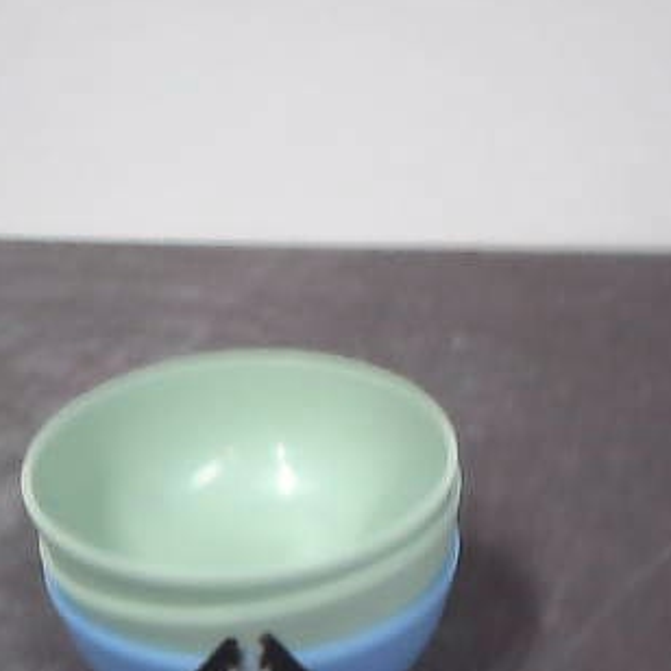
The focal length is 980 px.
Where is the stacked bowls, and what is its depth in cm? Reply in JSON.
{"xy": [242, 515], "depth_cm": 40.9}
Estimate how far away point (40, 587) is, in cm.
40.3
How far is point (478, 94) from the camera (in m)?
0.705
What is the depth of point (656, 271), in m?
0.684
